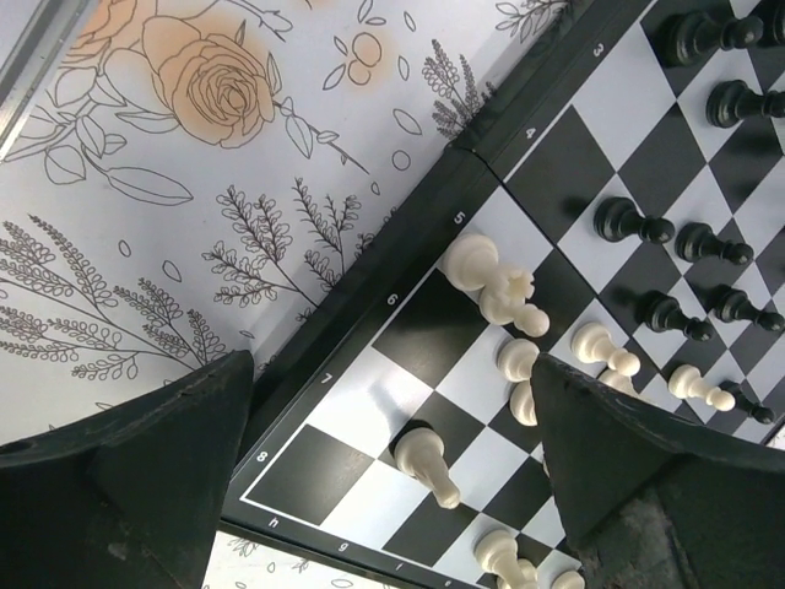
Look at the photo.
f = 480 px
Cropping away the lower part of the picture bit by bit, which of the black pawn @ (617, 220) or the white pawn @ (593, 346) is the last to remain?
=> The black pawn
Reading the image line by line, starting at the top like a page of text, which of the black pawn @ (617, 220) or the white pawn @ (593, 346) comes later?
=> The white pawn
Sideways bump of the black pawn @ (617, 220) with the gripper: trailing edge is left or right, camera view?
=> Left
